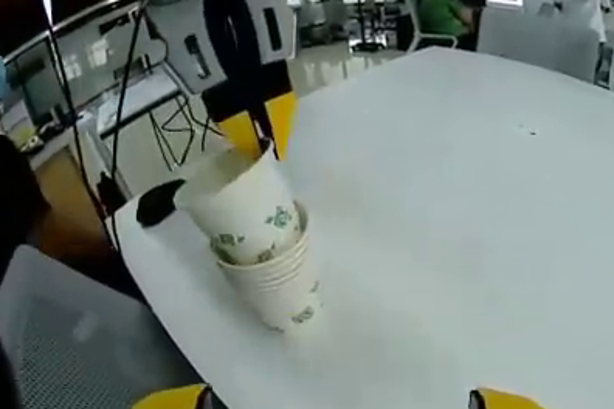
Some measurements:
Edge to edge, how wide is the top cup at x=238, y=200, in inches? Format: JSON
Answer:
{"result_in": 2.6}
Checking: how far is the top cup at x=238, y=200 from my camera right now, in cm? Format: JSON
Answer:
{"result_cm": 18.9}
